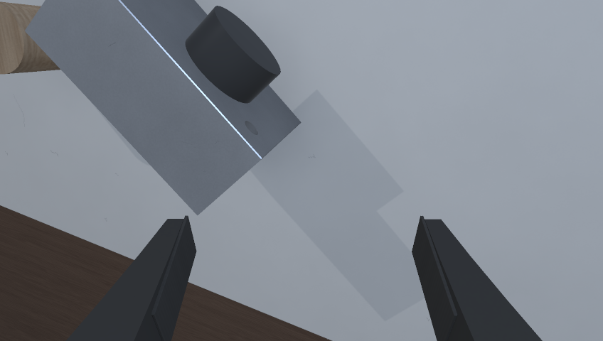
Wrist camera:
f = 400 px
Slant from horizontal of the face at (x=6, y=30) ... 0°
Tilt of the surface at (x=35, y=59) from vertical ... 0°
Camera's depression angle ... 69°
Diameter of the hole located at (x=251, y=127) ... 0.01 m
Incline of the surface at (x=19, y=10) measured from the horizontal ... 90°
